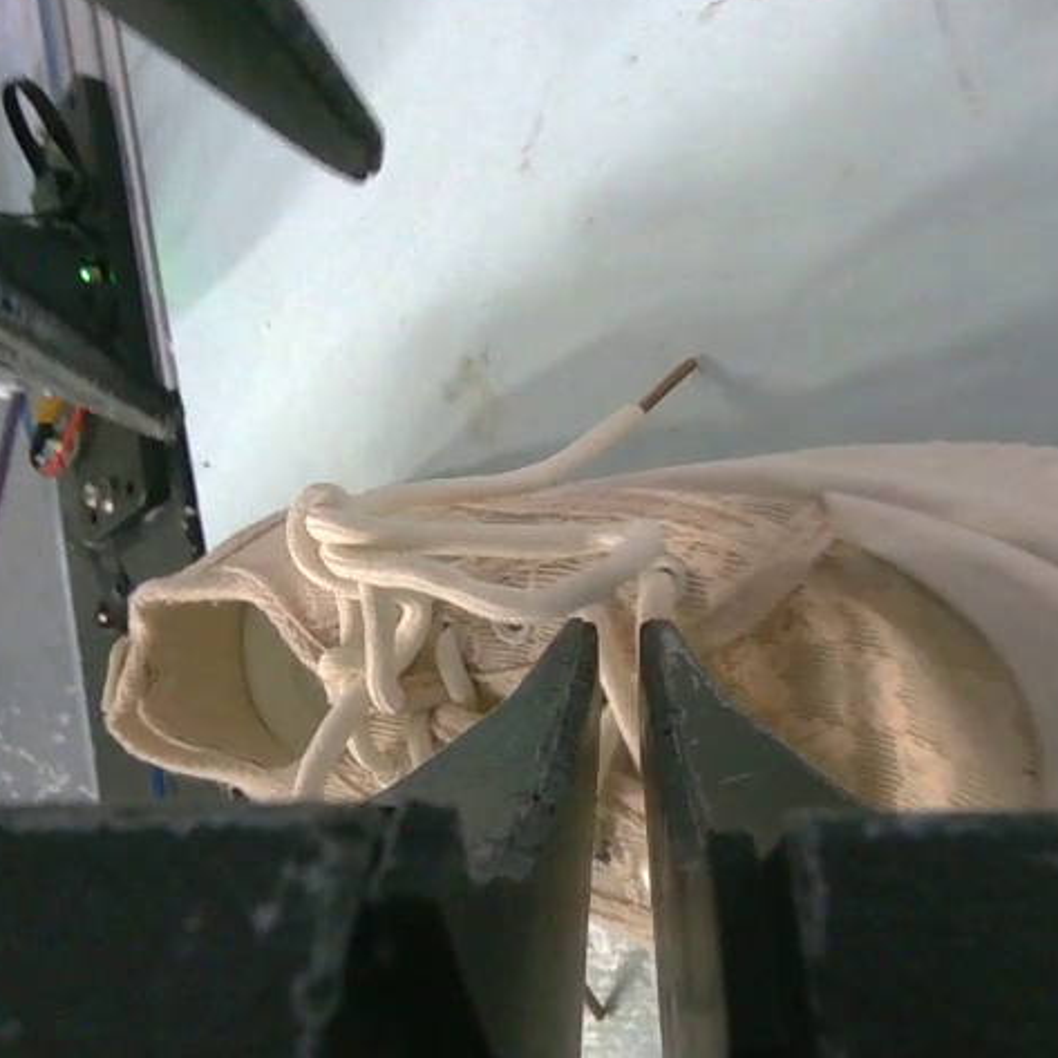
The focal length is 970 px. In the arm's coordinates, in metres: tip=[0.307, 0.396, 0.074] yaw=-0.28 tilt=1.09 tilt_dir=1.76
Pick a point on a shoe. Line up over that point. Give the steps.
Shoe: at (1023, 631)
Spot straight below the gripper: (614, 638)
Error right in the image ≈ 0.056 m
Error up in the image ≈ 0.003 m
Image right, in the arm's axes = (cos(yaw), sin(yaw)) = (cos(-0.28), sin(-0.28)) = (0.961, -0.276)
Image up, in the arm's axes = (-sin(yaw), cos(yaw)) = (0.276, 0.961)
Move = error right × image right + error up × image up = 0.056 × (0.961, -0.276) + 0.003 × (0.276, 0.961) = (0.055, -0.013) m
Goal = tip + move = (0.307, 0.396) + (0.055, -0.013) = (0.362, 0.383) m
Length of the move = √(0.055² + (-0.013)²) = 0.057 m
Lined up to begin with (within 0.02 m)? 0.057 ≥ 0.02, so no
